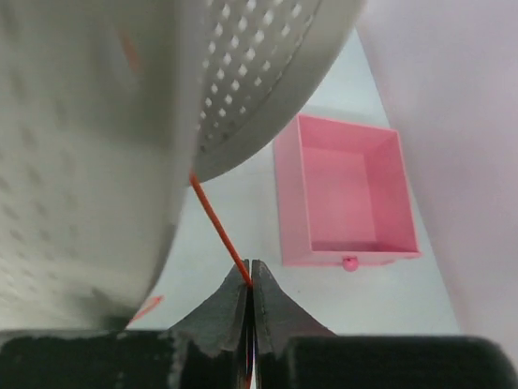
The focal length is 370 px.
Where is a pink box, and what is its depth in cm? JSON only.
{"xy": [346, 216], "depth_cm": 49.3}
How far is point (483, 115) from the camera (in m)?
0.451
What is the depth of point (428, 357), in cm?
3.3
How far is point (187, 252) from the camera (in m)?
0.406
